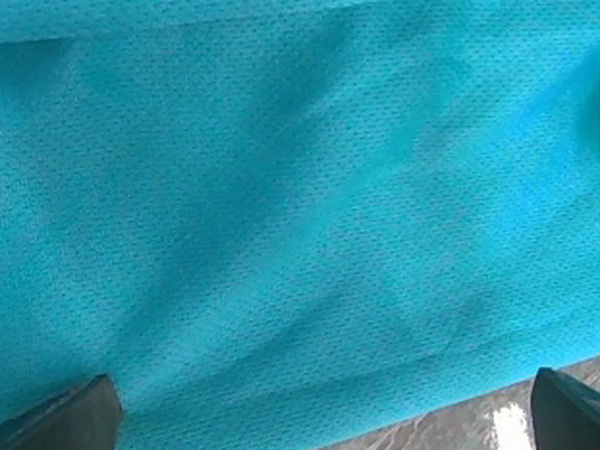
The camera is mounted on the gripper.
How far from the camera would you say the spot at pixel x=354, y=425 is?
0.170 m.

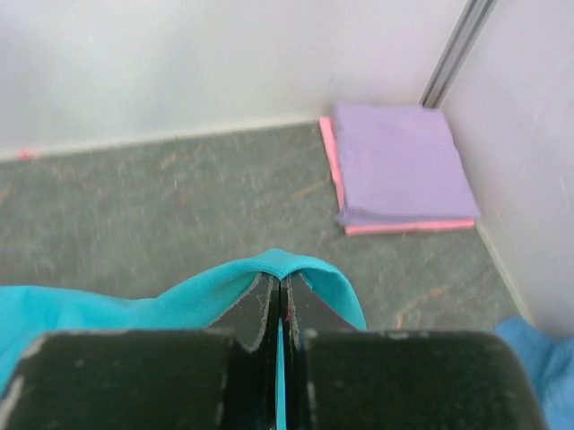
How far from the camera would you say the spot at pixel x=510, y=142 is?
0.532 m.

